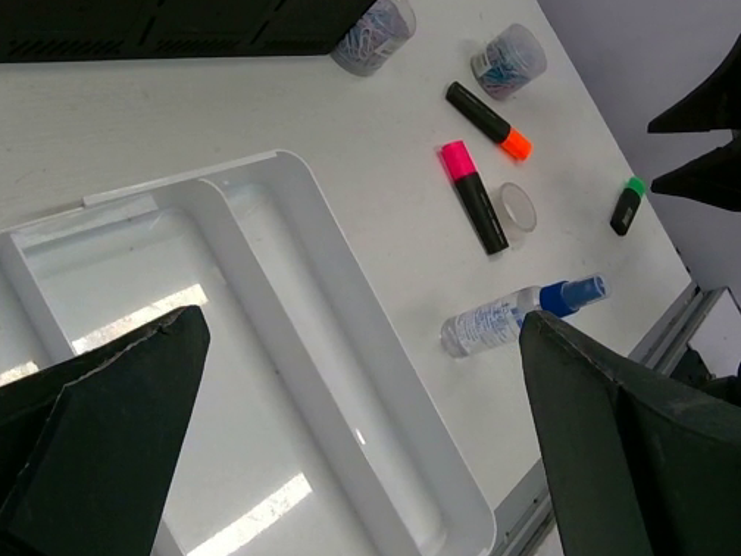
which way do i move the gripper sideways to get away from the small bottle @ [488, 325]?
left

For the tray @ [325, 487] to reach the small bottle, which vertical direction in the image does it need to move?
up

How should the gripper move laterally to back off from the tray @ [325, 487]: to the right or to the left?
right

